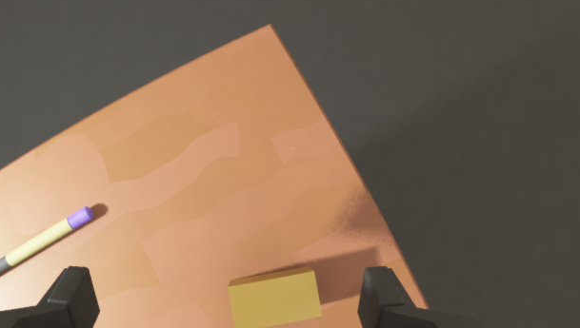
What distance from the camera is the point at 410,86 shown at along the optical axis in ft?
3.895

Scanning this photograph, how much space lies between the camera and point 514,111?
1.209 meters

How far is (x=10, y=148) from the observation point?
1.052 m

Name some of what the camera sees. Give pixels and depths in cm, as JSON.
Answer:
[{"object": "pen", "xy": [18, 255], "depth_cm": 20.0}, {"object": "block", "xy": [274, 299], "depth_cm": 19.3}]

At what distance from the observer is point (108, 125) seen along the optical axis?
225 millimetres

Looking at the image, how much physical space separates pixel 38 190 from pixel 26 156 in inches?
0.96

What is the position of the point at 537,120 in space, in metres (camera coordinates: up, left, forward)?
(0.146, -0.850, 1.214)

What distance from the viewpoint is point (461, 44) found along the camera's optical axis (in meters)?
1.229

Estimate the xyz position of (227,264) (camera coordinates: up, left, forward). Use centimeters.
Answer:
(-5.6, 3.4, 21.9)

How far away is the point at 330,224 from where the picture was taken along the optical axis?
22.7 cm

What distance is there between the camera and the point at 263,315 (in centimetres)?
19.1

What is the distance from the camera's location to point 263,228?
224 millimetres
